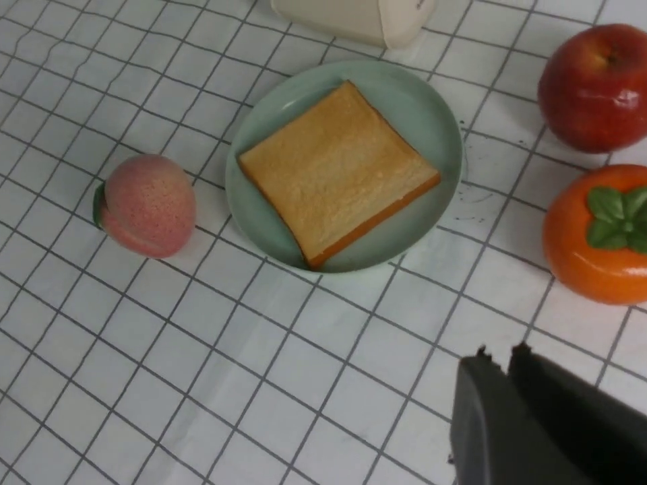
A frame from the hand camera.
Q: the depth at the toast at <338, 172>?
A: roughly 46.7 cm
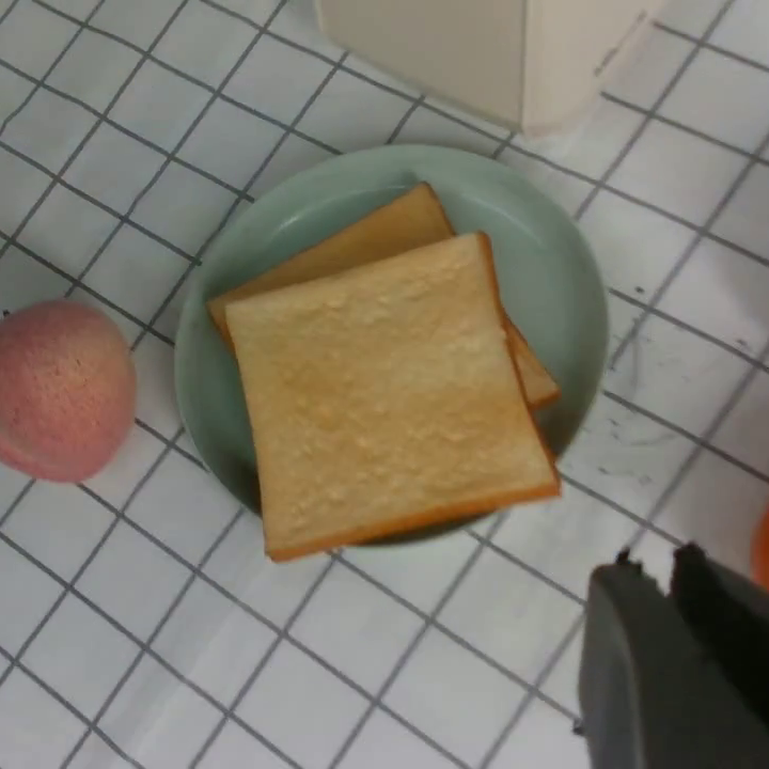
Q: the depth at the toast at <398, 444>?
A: roughly 38.4 cm
